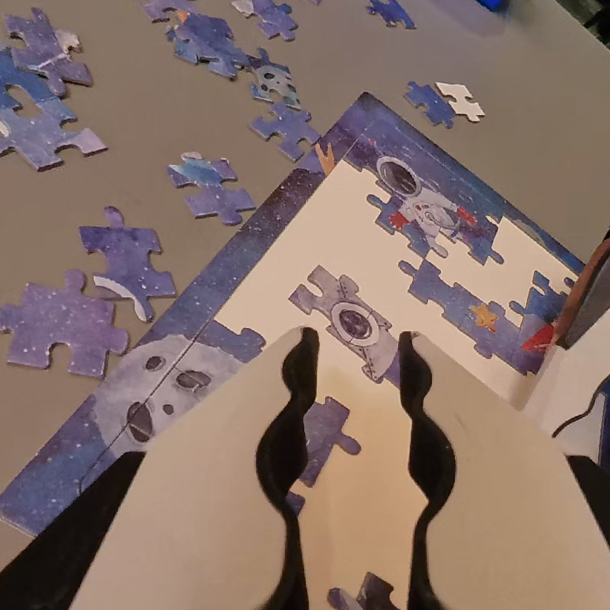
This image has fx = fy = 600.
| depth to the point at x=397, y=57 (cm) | 41.5 |
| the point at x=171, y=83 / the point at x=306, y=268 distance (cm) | 10.8 |
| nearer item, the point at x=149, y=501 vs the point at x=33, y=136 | point at x=149, y=501 |
